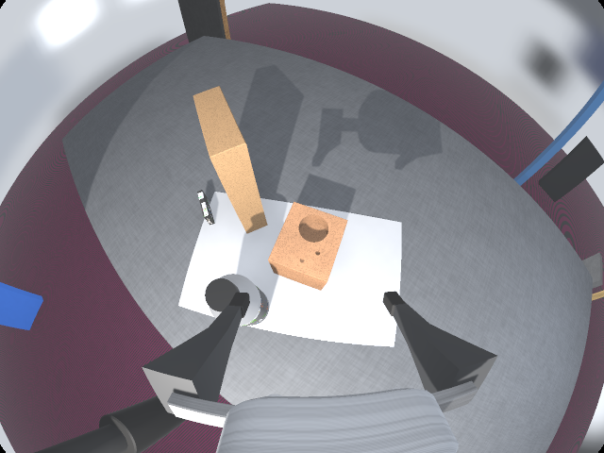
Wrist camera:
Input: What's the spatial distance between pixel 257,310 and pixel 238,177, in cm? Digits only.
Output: 13.9
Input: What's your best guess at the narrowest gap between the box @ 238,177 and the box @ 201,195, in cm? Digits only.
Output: 4.2
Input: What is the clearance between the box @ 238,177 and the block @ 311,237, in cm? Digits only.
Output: 3.8
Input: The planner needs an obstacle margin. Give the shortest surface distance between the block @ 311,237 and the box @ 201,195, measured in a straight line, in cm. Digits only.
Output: 12.2
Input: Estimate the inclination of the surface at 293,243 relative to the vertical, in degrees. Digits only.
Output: 90
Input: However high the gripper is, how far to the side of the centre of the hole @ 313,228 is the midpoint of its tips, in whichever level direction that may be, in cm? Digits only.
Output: 9.7
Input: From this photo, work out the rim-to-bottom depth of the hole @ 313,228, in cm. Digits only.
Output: 2.1
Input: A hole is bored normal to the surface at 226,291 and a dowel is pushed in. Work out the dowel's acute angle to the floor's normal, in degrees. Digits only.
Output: 0
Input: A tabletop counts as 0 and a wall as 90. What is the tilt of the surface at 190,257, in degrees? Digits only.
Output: 3
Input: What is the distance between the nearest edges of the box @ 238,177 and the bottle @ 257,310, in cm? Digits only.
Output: 8.3
